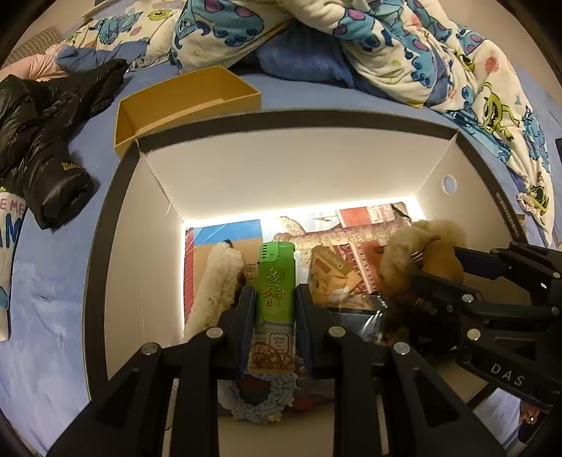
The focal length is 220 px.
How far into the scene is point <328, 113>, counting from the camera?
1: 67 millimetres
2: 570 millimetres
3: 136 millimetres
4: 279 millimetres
3

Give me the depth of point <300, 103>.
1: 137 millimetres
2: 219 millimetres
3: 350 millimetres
3

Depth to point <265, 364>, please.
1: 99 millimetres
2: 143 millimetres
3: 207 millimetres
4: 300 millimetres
1

